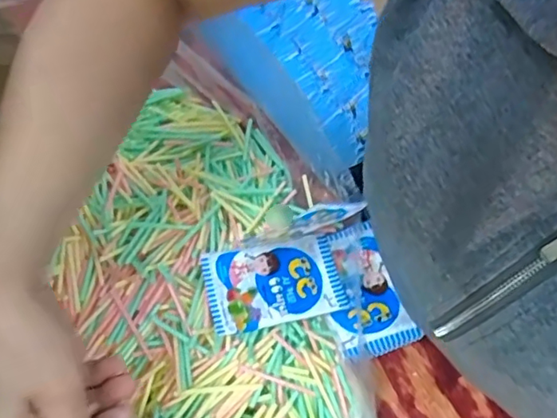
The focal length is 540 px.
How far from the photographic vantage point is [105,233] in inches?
17.32

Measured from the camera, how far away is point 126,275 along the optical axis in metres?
0.433

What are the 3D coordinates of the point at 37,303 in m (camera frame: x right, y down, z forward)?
(-0.129, 0.050, 0.290)

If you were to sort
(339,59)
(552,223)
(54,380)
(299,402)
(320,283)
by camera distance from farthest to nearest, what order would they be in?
(339,59) > (320,283) > (299,402) > (54,380) > (552,223)

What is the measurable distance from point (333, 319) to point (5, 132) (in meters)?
0.271

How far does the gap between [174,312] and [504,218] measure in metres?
0.267

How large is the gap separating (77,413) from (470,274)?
0.694 ft

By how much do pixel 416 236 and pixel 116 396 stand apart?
195 mm

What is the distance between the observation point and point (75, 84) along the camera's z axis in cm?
27.6

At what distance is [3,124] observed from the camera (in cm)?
27.1

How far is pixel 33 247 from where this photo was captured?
0.946ft

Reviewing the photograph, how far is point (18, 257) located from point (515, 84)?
0.820 ft

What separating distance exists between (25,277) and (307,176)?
273 mm

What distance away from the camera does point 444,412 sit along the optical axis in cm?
42.9

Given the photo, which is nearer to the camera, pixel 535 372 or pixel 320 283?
pixel 535 372

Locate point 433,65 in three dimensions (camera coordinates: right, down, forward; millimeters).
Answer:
(68, -63, 239)

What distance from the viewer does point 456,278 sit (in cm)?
26.0

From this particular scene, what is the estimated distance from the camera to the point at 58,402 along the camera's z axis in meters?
0.280

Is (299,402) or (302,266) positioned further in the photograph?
(302,266)

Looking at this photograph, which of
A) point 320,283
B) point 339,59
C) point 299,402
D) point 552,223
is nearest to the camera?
point 552,223

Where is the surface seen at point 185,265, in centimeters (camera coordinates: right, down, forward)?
(-7.5, 4.5, 43.6)

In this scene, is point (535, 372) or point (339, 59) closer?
point (535, 372)

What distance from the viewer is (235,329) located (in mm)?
410
